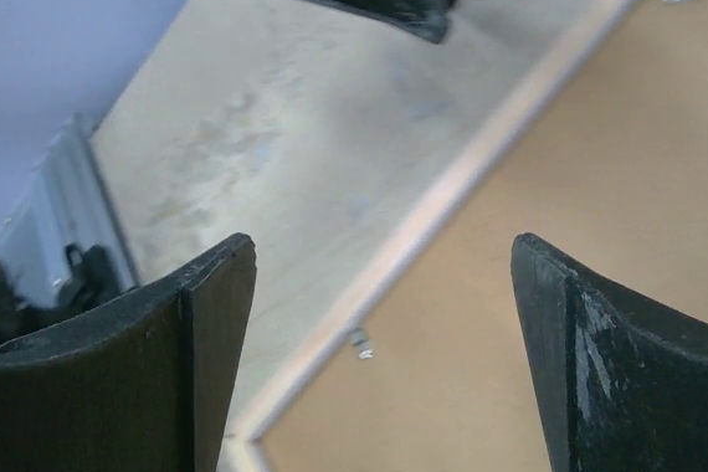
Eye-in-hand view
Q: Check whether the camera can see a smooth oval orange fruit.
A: No.
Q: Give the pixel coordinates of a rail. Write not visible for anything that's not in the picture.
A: (473, 174)
